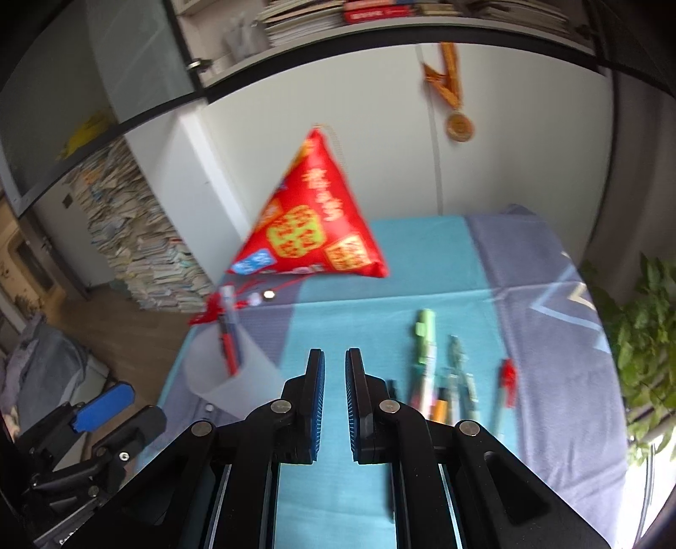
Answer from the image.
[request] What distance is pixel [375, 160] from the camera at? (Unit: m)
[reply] ~0.545 meters
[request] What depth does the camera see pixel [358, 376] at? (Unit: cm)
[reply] ~9.6 centimeters
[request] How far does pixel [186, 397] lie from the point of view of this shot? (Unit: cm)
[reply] ~28.3 centimeters
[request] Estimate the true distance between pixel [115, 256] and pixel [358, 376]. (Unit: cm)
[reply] ~158.0 centimeters
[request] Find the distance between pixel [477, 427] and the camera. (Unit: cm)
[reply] ~6.3 centimeters
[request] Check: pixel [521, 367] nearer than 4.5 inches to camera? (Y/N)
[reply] N
